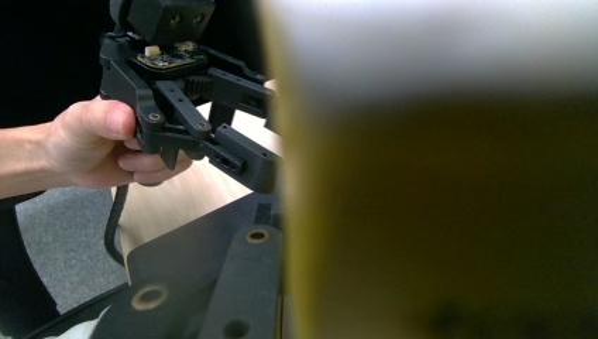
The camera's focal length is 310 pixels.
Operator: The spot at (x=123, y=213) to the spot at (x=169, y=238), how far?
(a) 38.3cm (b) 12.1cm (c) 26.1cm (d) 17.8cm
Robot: b
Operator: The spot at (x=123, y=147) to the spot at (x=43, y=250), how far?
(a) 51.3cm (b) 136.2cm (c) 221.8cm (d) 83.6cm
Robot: b
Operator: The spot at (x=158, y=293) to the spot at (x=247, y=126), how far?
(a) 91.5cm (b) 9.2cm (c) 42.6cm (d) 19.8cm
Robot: c
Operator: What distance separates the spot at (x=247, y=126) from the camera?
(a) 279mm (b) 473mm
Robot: b
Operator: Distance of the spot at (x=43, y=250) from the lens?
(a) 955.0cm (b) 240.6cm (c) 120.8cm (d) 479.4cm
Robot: c
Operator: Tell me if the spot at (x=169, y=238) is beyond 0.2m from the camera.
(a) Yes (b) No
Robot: a
